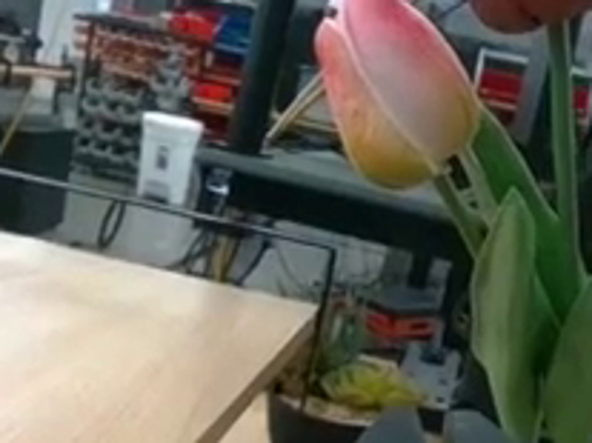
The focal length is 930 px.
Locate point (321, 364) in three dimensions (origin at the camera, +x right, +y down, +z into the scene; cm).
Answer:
(1.9, 10.1, 64.5)

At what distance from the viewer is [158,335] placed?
37.4 centimetres

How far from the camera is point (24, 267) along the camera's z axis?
448mm

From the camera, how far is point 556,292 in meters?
0.22

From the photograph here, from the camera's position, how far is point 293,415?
614 mm

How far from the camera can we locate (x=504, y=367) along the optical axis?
21.2cm

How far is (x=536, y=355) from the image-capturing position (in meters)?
0.22

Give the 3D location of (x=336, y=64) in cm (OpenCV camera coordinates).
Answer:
(0.9, -3.3, 20.0)

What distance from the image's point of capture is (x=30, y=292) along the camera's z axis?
404mm

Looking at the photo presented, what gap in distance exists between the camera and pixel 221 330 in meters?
0.40

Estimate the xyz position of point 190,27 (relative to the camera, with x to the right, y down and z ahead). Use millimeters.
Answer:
(-456, -846, 4175)

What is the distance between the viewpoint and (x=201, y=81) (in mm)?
4150
